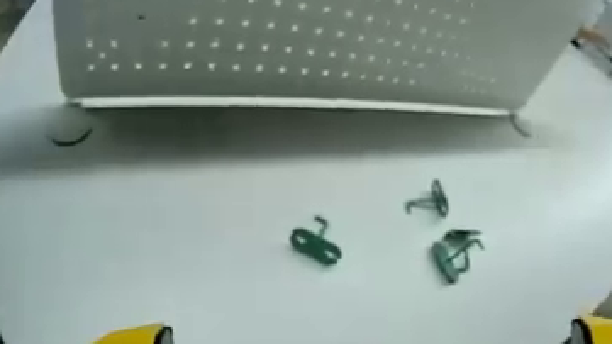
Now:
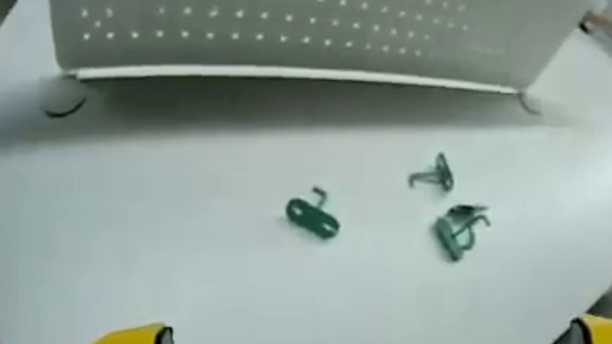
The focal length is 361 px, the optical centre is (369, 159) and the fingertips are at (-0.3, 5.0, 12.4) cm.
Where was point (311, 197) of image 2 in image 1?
[313, 225]
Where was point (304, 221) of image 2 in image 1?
[307, 249]
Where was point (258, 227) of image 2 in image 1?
[261, 255]
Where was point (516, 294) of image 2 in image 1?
[509, 314]
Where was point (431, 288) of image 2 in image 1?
[427, 312]
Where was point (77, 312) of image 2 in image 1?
[83, 331]
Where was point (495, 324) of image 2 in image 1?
[489, 343]
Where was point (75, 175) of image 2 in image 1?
[83, 204]
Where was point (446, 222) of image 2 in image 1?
[442, 247]
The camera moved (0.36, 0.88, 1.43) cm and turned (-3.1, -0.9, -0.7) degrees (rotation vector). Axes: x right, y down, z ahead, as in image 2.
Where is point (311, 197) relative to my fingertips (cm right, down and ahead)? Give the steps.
Match in image 1: (313, 225)
Lens distortion: small
Without the rotation = (313, 225) rotated by (3.1, 0.9, 0.7) degrees = (319, 204)
Parallax in x = 319 − 311 = 8 px, too small to triangulate
Depth ≈ 30.6 cm
Right of the camera = (x − centre x) × depth ÷ focal length = (311 − 369) × 30.6 ÷ 361 = -4.9 cm
Down from the camera = (y − centre y) × depth ÷ focal length = (197 − 159) × 30.6 ÷ 361 = 3.2 cm
From the fingertips = (right, down, depth) − fingertips = (-4.9, 3.2, 30.6) − (-0.3, 5.0, 12.4) = (-4.6, -1.8, 18.2) cm
Between the fingers? no
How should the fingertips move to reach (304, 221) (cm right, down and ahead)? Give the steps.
Match in image 1: (307, 249)
Lens distortion: small
Without the rotation = (307, 249) rotated by (3.1, 0.9, 0.7) degrees = (313, 228)
Parallax in x = 313 − 304 = 9 px, too small to triangulate
Depth ≈ 27.6 cm
Right of the camera = (x − centre x) × depth ÷ focal length = (304 − 369) × 27.6 ÷ 361 = -5.0 cm
Down from the camera = (y − centre y) × depth ÷ focal length = (221 − 159) × 27.6 ÷ 361 = 4.7 cm
From the fingertips = (right, down, depth) − fingertips = (-5.0, 4.7, 27.6) − (-0.3, 5.0, 12.4) = (-4.7, -0.3, 15.2) cm
Between the fingers? no
